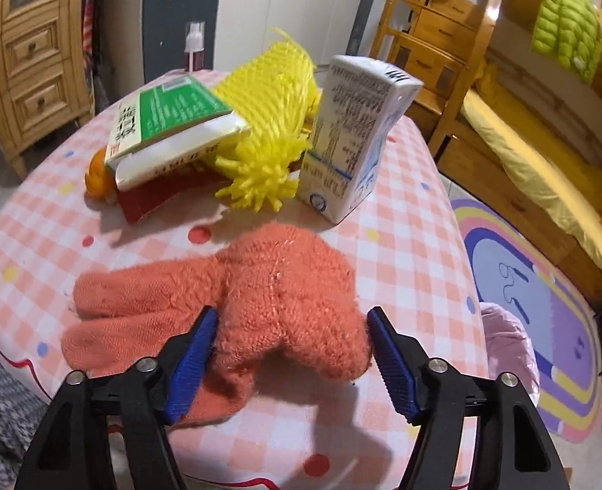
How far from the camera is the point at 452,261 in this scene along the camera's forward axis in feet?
0.639

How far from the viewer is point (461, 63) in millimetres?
1025

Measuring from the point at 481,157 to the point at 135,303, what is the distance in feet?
4.421

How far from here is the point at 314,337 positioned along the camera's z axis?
0.087m

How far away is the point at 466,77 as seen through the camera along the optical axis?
82.3cm

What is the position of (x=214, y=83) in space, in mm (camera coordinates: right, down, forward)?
(-127, -241, 331)

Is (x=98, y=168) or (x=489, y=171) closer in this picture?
(x=98, y=168)

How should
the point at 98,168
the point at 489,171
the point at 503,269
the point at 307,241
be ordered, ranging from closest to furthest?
the point at 307,241 → the point at 98,168 → the point at 503,269 → the point at 489,171

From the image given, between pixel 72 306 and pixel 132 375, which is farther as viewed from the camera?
pixel 72 306

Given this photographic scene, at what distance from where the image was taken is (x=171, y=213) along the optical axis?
0.167 metres

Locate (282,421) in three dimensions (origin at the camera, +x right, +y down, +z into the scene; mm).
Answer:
(-8, 82, 105)

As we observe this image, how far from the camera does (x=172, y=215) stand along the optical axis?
166 millimetres

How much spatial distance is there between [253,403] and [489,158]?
133.3 cm

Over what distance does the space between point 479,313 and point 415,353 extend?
5.81 inches

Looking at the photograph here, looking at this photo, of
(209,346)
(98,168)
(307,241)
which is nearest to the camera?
(209,346)

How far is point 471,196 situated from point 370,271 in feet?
4.150

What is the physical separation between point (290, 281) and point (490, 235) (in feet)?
3.926

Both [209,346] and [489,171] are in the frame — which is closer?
[209,346]

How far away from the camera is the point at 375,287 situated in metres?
0.163

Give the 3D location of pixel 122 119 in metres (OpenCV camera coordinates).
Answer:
(-0.130, -0.093, 0.148)

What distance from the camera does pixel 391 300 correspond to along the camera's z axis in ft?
0.519

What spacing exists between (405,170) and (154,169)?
240 millimetres

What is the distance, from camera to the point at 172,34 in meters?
0.744
